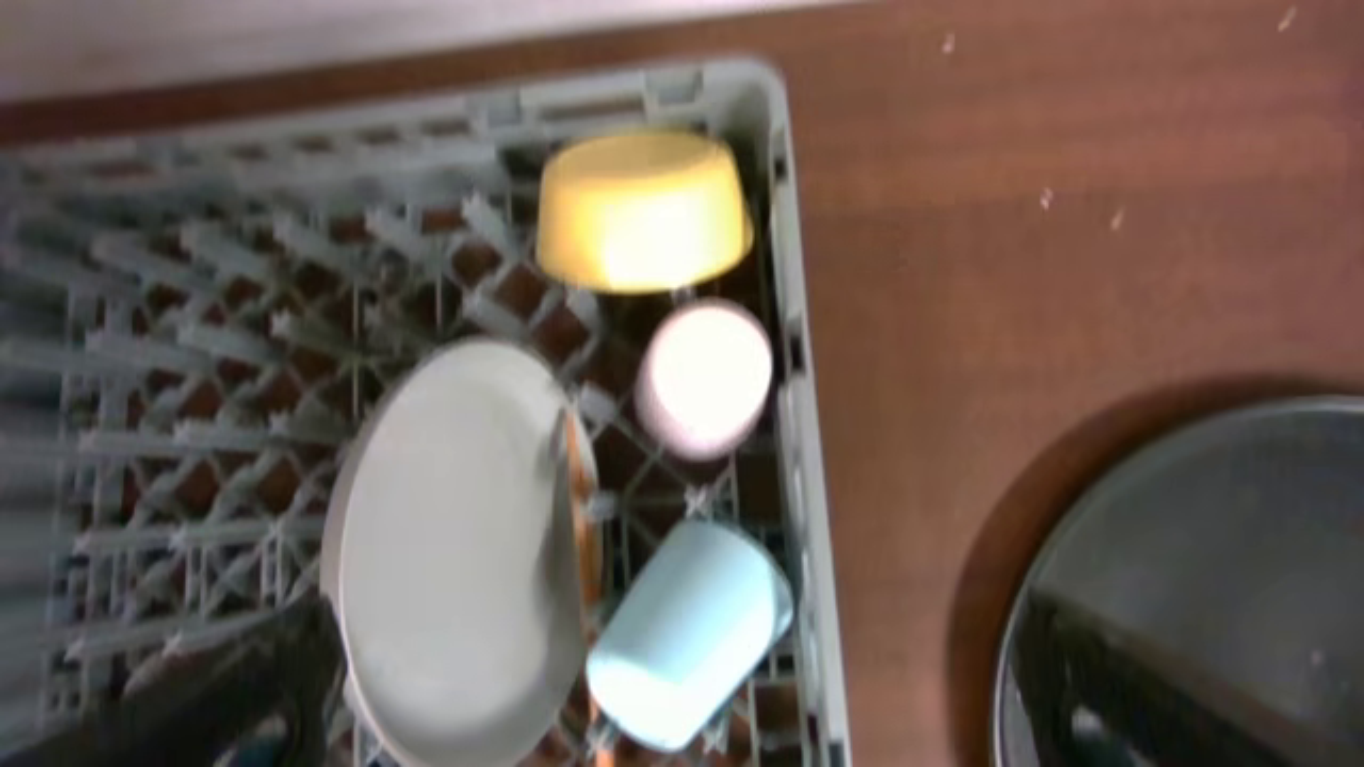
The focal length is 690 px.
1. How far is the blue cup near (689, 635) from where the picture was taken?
30.1 centimeters
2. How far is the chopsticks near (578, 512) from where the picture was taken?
35.1 centimeters
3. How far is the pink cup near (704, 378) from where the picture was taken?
31.6 centimeters
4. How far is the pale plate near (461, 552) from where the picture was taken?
30.9 centimeters
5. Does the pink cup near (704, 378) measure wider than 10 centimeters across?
no
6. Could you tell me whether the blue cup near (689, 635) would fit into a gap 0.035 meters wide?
no
